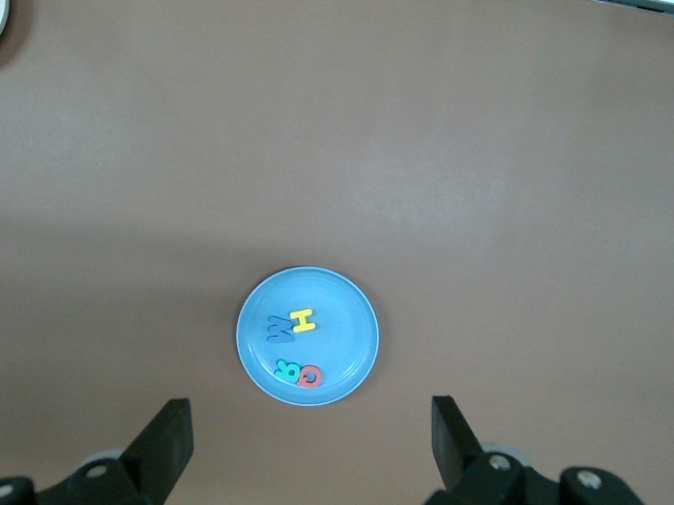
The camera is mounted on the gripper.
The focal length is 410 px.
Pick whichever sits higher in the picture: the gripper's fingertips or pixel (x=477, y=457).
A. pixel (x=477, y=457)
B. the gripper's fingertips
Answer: B
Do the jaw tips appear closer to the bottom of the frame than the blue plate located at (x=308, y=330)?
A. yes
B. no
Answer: A
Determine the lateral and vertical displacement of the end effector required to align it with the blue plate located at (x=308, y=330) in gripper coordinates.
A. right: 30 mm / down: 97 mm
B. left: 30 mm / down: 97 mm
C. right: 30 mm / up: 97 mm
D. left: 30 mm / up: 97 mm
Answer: B
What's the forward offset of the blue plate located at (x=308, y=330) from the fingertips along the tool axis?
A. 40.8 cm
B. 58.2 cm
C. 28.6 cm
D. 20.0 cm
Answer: A
